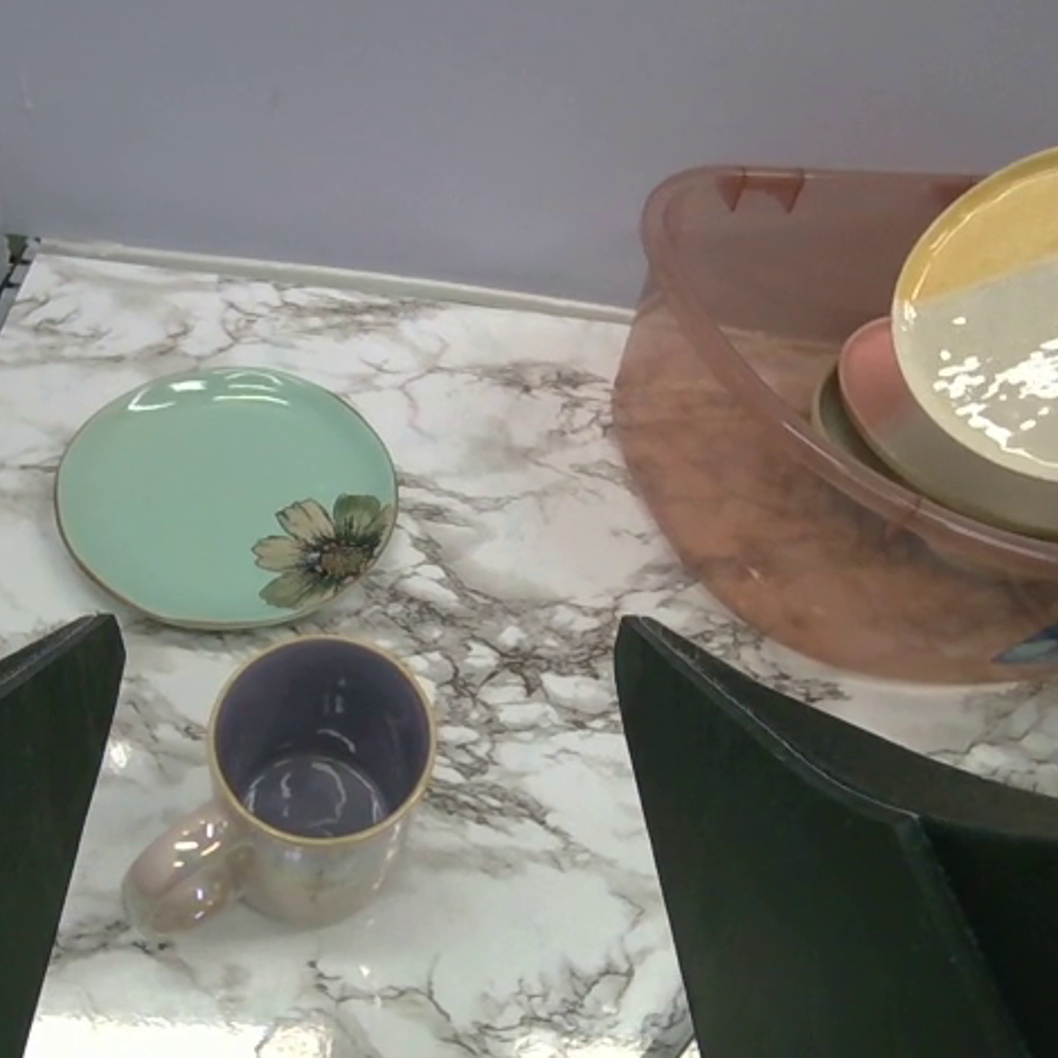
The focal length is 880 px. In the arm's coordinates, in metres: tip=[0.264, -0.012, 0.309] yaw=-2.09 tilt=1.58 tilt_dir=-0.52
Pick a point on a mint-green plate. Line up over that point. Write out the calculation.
Mint-green plate: pixel (226, 496)
Spot straight below the gripper: (298, 1018)
Gap right in the picture ≈ -0.065 m
Gap up in the picture ≈ 0.277 m
Picture right, in the arm's axes = (cos(yaw), sin(yaw)) = (cos(-2.09), sin(-2.09)) = (-0.496, -0.868)
Picture up, in the arm's axes = (-sin(yaw), cos(yaw)) = (0.868, -0.496)
Move = gap right × picture right + gap up × picture up = -0.065 × (-0.496, -0.868) + 0.277 × (0.868, -0.496) = (0.273, -0.081) m
Target = tip + move = (0.264, -0.012) + (0.273, -0.081) = (0.537, -0.093) m
Length of the move = √(0.273² + (-0.081)²) = 0.285 m
Lined up already (within 0.02 m)? 0.285 ≥ 0.02, so no
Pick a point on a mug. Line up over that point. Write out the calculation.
Mug: pixel (320, 730)
Spot straight below the gripper: (298, 1018)
Gap right in the picture ≈ 0.000 m
Gap up in the picture ≈ 0.103 m
Picture right, in the arm's axes = (cos(yaw), sin(yaw)) = (cos(-2.09), sin(-2.09)) = (-0.496, -0.868)
Picture up, in the arm's axes = (-sin(yaw), cos(yaw)) = (0.868, -0.496)
Move = gap right × picture right + gap up × picture up = 0.000 × (-0.496, -0.868) + 0.103 × (0.868, -0.496) = (0.089, -0.051) m
Target = tip + move = (0.264, -0.012) + (0.089, -0.051) = (0.353, -0.063) m
Length of the move = √(0.089² + (-0.051)²) = 0.103 m
Lined up already (within 0.02 m)? 0.103 ≥ 0.02, so no
